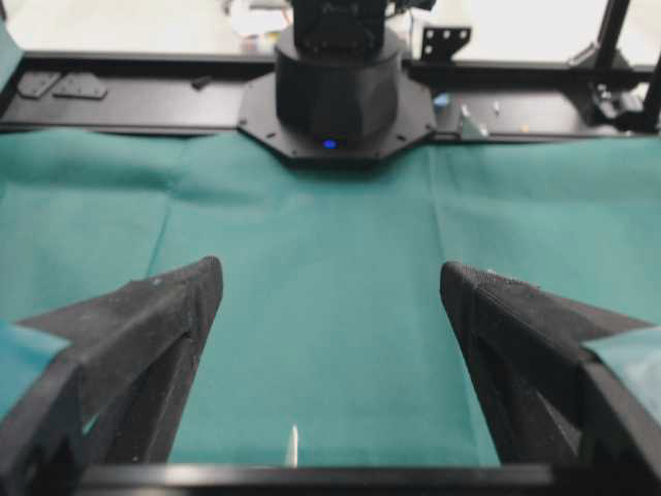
**What is the distance between pixel [380, 38] and pixel [17, 228], measured point to point in cm? Reply in plain English.**
Pixel [380, 38] and pixel [17, 228] are 36.6 cm apart.

**What is the distance between pixel [381, 109] and pixel [355, 35], measured point to point in cm? Reply in plain English.**
Pixel [381, 109] and pixel [355, 35] are 7.3 cm apart.

**What is the distance between pixel [324, 323] and pixel [528, 265], measured point to point in cm? Reply in plain English.**
Pixel [324, 323] and pixel [528, 265] are 17.8 cm apart.

